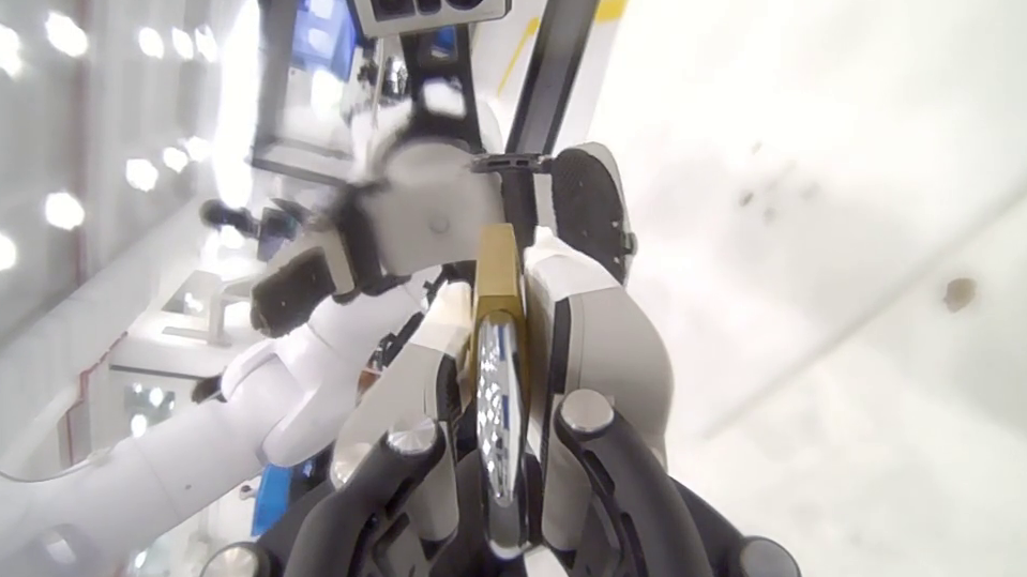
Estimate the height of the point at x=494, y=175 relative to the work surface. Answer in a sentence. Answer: Relative to the work surface, the height of the point at x=494, y=175 is 177 mm.
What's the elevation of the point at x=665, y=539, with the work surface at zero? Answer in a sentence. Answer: Measured up from the work surface, the point at x=665, y=539 is at 186 mm.
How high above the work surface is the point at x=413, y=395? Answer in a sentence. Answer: Measured up from the work surface, the point at x=413, y=395 is at 216 mm.
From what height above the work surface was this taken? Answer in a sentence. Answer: The lens's height over the work surface is 233 mm.
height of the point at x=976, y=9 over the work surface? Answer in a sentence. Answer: Relative to the work surface, the height of the point at x=976, y=9 is 0 mm.
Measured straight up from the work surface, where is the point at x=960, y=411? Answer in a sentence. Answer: Relative to the work surface, the height of the point at x=960, y=411 is 0 mm.
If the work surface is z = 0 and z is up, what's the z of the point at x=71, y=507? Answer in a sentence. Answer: The point at x=71, y=507 is 398 mm above the work surface.
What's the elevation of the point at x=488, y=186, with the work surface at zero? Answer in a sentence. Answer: The point at x=488, y=186 is 179 mm above the work surface.
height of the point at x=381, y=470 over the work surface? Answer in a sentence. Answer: The point at x=381, y=470 is 222 mm above the work surface.
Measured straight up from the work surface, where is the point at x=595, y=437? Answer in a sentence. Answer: Measured up from the work surface, the point at x=595, y=437 is at 189 mm.
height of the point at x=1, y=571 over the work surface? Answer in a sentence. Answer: Relative to the work surface, the height of the point at x=1, y=571 is 425 mm.
